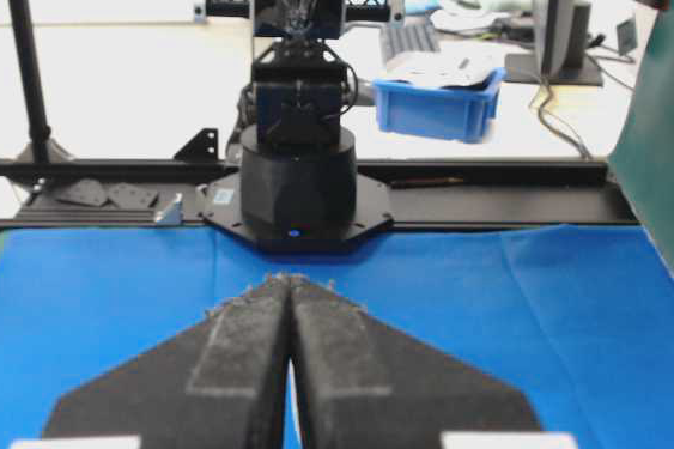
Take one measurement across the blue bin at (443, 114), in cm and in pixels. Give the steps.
Real size ≈ 16.8 cm
Opposite edges: (377, 116), (496, 104)
Size in the image = √((496 − 377)² + (116 − 104)²) = 120 px
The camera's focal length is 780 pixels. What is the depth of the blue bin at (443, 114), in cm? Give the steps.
Distance = focal length × real size ÷ size in the image = 780 × 16.8 ÷ 120 = 109.2 cm
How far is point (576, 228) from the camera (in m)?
0.797
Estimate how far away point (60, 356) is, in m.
0.617
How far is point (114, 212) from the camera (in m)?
0.834
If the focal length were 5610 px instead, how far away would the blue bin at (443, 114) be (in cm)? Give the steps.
Distance = focal length × real size ÷ size in the image = 5610 × 16.8 ÷ 120 = 785.4 cm
